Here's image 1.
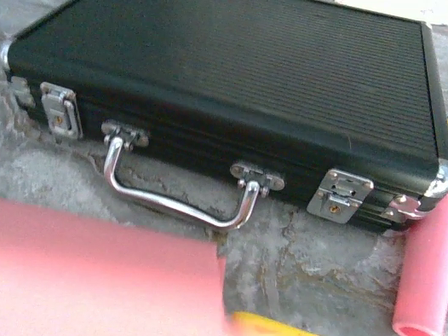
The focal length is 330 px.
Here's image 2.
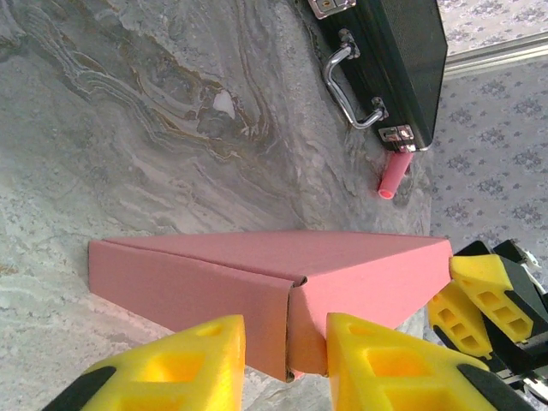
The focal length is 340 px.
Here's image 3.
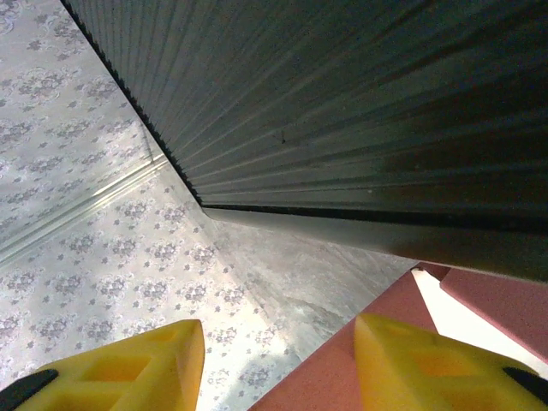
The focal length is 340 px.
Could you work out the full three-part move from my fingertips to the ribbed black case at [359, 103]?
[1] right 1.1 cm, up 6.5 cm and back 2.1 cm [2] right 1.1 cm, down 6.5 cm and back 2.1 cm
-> 1
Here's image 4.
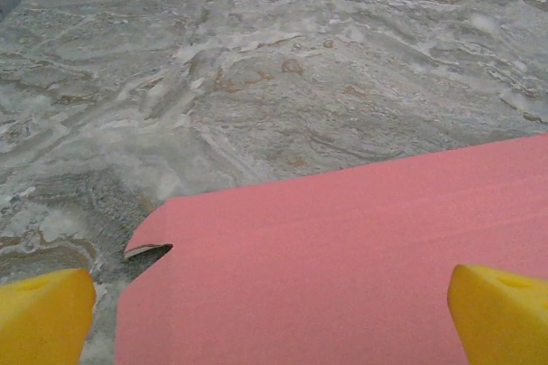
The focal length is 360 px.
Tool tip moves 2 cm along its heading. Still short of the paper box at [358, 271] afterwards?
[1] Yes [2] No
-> 1
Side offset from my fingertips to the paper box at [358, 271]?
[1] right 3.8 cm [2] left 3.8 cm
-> 1
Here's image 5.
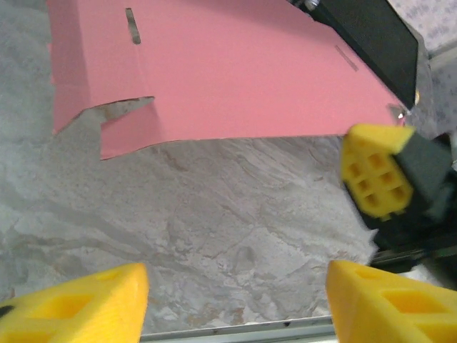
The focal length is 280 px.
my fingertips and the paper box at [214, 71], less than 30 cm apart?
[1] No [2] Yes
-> 2
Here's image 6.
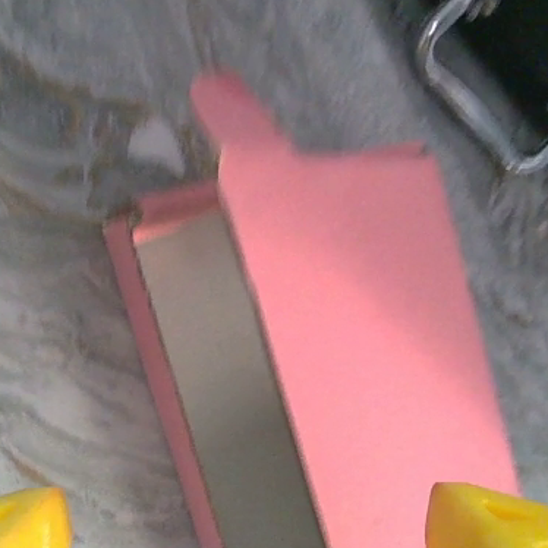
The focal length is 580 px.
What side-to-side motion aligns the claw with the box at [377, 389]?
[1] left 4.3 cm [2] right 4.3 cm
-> 2
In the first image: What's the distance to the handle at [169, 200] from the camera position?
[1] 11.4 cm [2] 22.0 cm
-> 2
